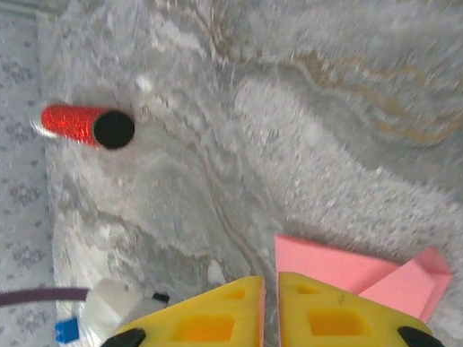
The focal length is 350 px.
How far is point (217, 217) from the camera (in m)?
0.24
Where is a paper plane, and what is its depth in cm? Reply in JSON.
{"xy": [411, 288], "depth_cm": 13.5}
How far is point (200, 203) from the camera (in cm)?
25.1
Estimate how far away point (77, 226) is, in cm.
49.5
